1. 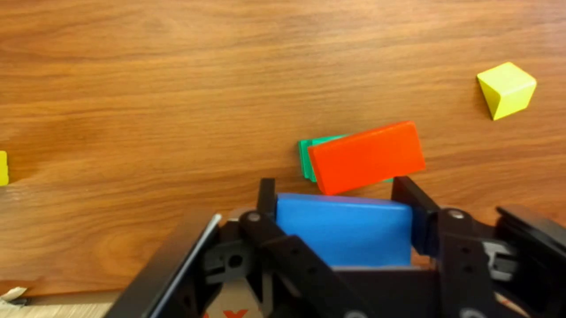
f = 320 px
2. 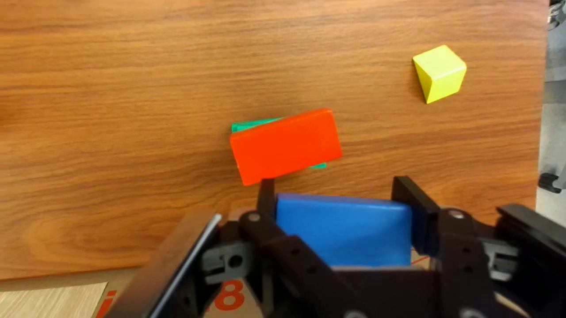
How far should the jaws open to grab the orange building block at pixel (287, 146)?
around 3.1 cm
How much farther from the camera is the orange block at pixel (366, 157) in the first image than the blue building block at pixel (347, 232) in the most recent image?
4.4 cm
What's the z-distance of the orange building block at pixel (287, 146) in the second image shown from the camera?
around 18.3 cm
